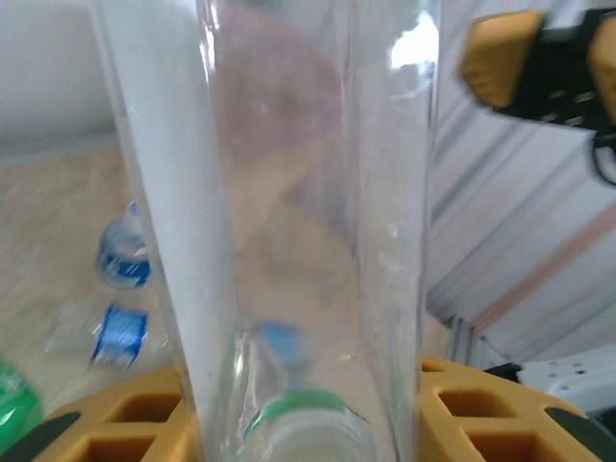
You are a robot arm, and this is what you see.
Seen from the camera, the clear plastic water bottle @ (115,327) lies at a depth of 37.6 centimeters.
